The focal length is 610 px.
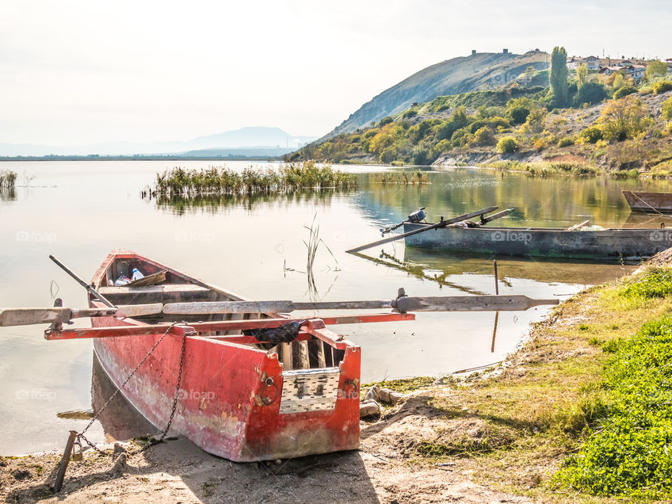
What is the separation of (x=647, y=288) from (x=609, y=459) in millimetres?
7226

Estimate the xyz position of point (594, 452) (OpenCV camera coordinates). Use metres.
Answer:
(2.20, 1.71, 5.19)

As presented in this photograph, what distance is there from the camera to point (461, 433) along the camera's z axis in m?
6.32

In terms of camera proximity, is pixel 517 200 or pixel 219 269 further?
pixel 517 200

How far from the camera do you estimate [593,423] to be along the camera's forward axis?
5919mm

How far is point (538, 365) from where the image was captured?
859cm

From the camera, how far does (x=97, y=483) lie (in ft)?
18.6

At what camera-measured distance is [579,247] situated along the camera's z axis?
18996 millimetres

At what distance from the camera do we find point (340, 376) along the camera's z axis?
19.7 ft

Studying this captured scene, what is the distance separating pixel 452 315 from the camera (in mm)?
13298

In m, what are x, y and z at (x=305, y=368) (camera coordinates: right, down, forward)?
(-0.36, 1.35, 7.13)

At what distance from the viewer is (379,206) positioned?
3852 centimetres

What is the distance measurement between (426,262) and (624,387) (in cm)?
1366

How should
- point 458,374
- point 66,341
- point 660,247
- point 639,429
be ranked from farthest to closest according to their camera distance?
point 660,247, point 66,341, point 458,374, point 639,429

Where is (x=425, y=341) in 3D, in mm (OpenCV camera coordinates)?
(1678, 1663, 11410)

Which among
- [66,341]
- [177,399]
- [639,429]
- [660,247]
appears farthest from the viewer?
[660,247]

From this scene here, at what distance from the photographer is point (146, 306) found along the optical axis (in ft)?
23.8

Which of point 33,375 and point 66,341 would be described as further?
point 66,341

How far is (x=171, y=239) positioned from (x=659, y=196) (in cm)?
2367

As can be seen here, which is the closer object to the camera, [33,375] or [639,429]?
[639,429]

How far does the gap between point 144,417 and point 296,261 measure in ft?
41.4

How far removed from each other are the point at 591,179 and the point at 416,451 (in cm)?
6090

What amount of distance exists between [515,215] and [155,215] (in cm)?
1977
